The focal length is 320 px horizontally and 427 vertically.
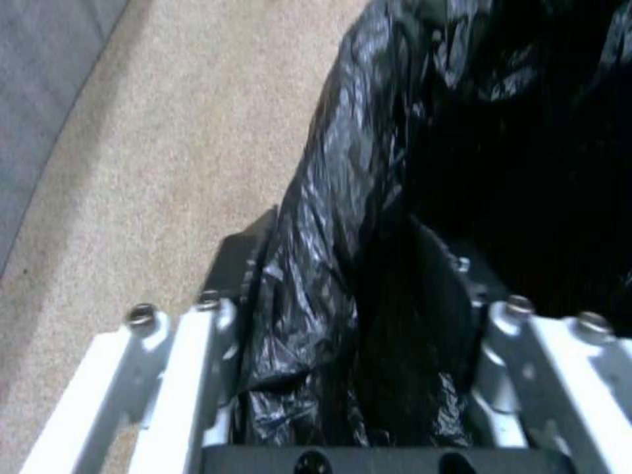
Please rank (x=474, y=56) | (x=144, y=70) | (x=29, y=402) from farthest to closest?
(x=144, y=70) → (x=29, y=402) → (x=474, y=56)

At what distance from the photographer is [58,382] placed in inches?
12.81

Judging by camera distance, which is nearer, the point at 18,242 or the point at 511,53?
the point at 511,53

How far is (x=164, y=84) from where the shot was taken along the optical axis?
0.445 m

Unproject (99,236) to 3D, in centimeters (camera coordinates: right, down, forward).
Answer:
(-25.3, -0.1, 37.4)

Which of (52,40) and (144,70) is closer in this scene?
(52,40)

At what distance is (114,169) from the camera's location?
1.316 ft

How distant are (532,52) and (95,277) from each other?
16.54 inches

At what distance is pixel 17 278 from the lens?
0.352 metres

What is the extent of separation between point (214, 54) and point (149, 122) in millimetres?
118

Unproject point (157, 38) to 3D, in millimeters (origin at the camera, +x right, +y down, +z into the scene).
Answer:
(-233, -219, 470)

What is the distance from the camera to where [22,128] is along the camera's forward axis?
35.6 centimetres

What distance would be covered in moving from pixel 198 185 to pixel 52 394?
8.64 inches

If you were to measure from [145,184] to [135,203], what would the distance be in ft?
0.072

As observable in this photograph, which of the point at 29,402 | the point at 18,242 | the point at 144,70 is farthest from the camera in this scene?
the point at 144,70

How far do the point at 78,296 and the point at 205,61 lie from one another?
11.03 inches

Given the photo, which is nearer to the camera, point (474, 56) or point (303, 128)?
point (474, 56)

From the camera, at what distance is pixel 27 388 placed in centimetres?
32.2

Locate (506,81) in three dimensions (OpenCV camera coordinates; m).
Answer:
(0.089, -0.055, 0.150)

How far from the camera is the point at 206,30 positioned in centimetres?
47.7

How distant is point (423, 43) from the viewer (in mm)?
132

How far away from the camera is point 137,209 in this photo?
386mm

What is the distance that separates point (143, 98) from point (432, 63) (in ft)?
1.388
